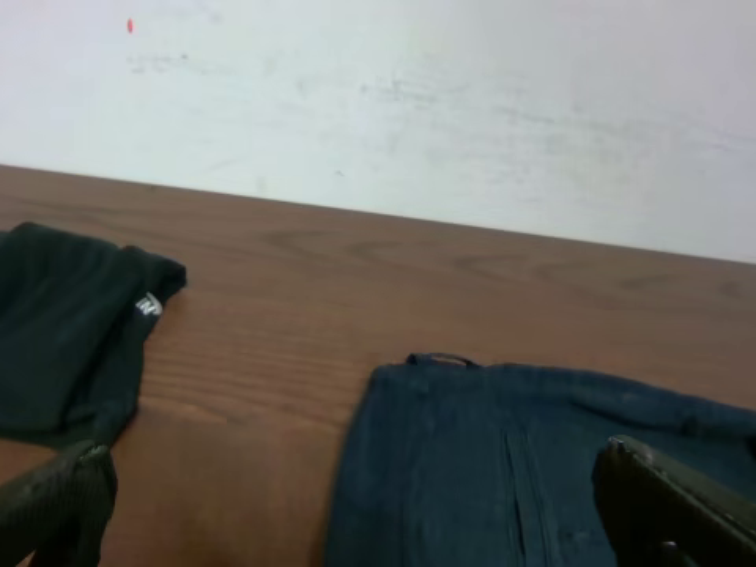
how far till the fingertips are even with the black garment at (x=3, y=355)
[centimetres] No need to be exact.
18 centimetres

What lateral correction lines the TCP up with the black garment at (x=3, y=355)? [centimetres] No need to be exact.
21 centimetres left

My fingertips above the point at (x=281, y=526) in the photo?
yes

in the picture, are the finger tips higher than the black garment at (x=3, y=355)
no

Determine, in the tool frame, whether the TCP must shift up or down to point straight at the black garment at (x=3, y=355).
down

